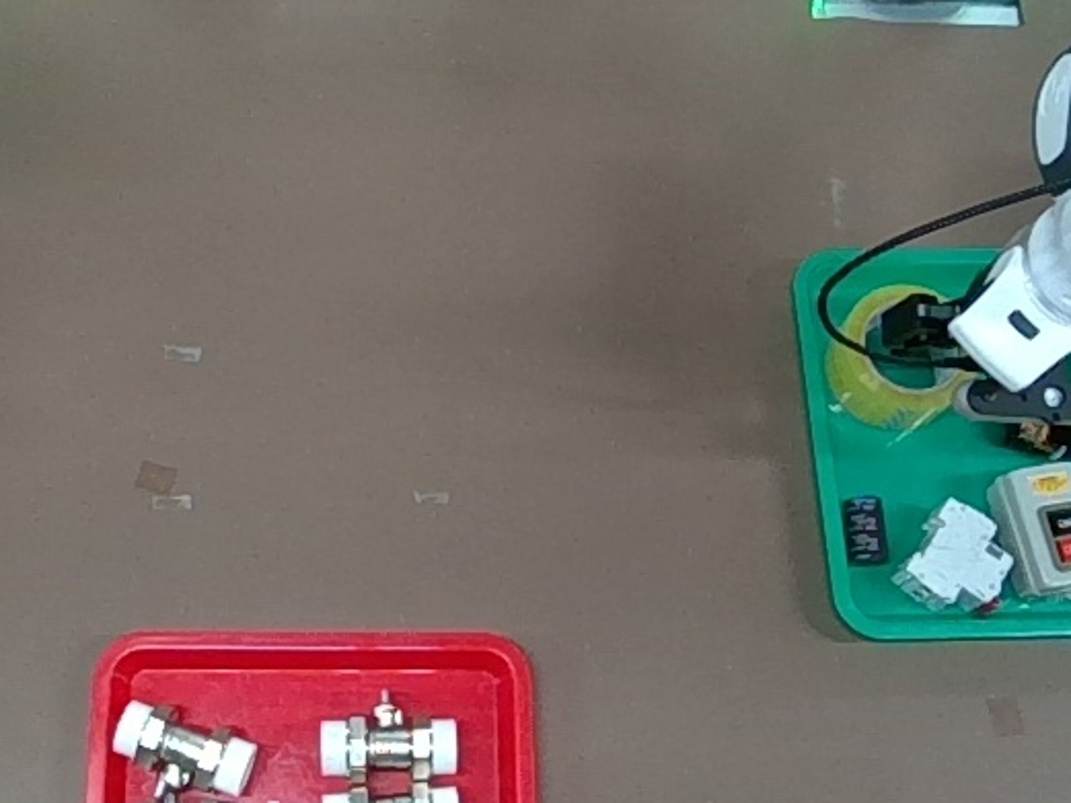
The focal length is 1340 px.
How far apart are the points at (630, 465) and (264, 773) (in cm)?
38.9
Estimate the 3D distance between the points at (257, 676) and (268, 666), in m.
0.011
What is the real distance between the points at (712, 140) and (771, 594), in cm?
41.7
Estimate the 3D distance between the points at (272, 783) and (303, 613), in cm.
13.6
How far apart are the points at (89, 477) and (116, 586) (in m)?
0.097
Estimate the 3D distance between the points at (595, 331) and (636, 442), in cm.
10.5
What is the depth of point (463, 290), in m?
1.168
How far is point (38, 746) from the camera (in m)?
1.040
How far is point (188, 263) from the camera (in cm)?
117.6
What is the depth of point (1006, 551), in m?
1.055
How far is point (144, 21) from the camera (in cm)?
125.8
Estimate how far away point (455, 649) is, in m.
1.044
